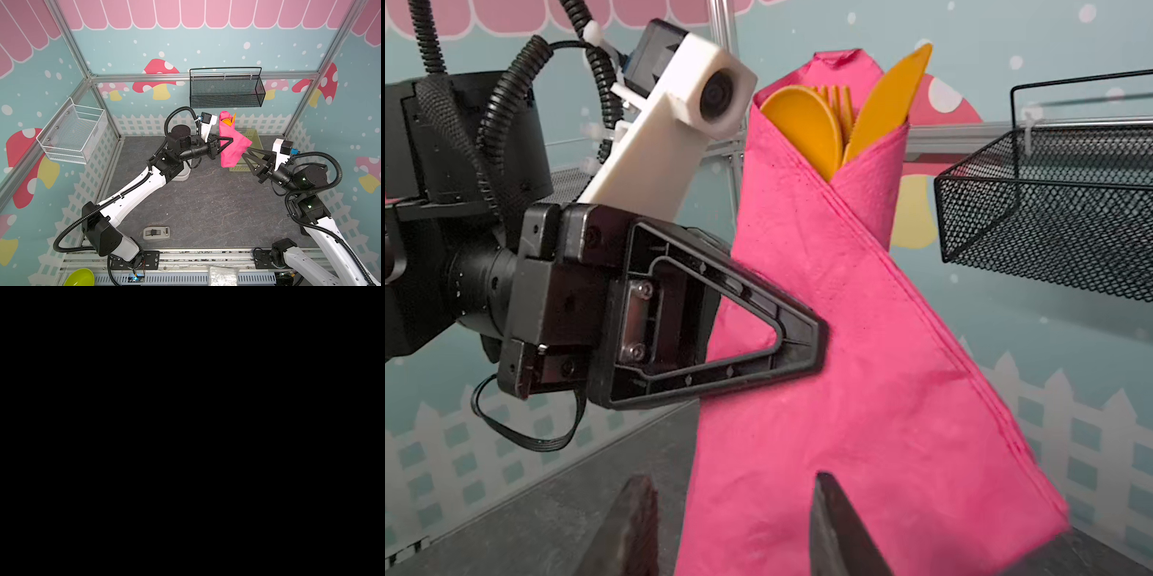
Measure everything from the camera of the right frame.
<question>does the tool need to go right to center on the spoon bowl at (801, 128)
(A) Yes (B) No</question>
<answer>(A) Yes</answer>
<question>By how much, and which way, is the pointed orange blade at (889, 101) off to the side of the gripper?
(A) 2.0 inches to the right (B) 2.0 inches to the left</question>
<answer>(A) 2.0 inches to the right</answer>
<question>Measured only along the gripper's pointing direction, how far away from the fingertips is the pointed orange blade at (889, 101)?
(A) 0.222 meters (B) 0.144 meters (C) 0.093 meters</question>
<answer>(C) 0.093 meters</answer>
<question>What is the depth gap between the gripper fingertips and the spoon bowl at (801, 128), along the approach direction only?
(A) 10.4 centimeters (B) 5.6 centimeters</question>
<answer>(A) 10.4 centimeters</answer>
